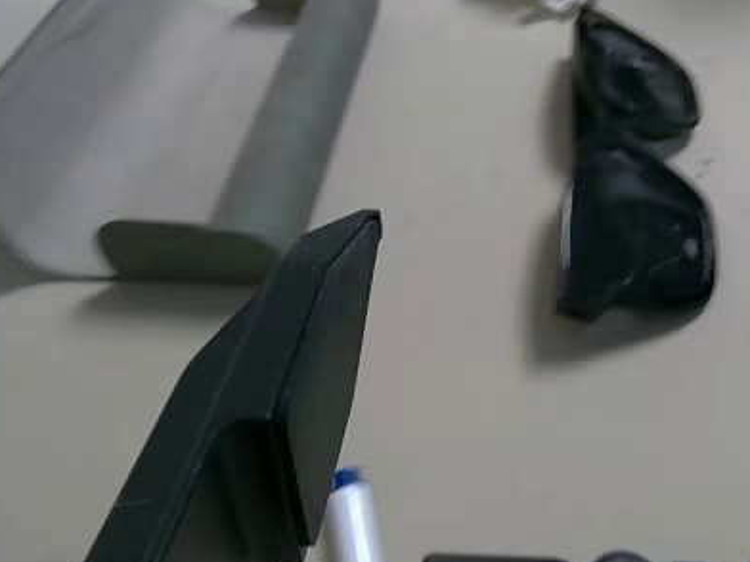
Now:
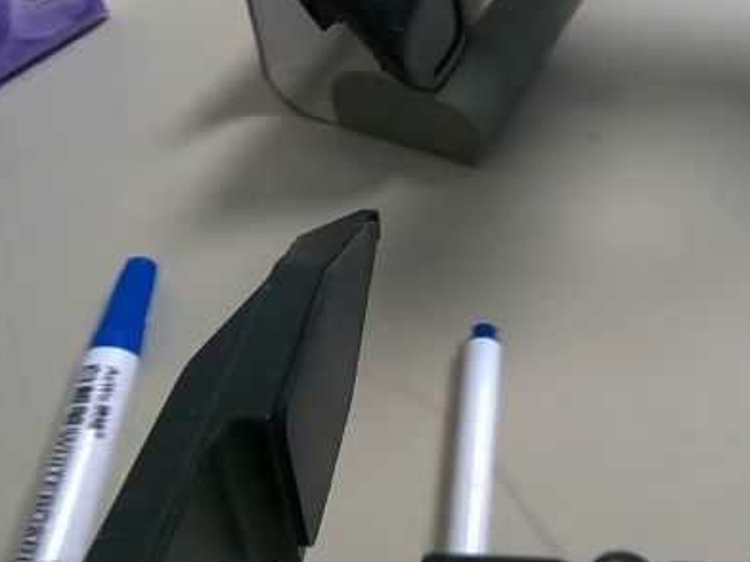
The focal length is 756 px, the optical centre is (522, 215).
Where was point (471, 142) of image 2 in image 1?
[266, 262]
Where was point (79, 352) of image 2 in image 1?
out of view
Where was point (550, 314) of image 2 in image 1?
[409, 429]
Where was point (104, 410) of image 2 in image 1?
out of view
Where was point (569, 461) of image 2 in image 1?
out of view
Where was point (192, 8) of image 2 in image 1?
out of view
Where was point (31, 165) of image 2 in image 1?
out of view
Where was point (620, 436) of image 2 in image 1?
[518, 541]
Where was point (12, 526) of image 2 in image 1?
out of view
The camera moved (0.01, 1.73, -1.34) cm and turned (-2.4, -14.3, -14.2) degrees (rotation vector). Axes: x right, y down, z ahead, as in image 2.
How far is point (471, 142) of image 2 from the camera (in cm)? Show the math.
Match in image 1: (266, 262)
Lens distortion: small
With the camera's turn undone = (266, 262) rotated by (2.4, 14.3, 14.2) degrees = (462, 191)
Parallax in y = 191 − 142 = 49 px
Pixels from centre = 191 − 215 = -24 px
Depth = (focal length × move down − pixels from centre × move ahead) ÷ parallax = (756 × 1.73 − (-24) × (-1.34)) ÷ 49 = (1307.88 − 32.16) ÷ 49 = 1275.72 ÷ 49 = 26.0 cm
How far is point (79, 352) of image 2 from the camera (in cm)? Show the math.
Match in image 1: out of view, so can't triangulate
Estimated depth ≈ 21.5 cm
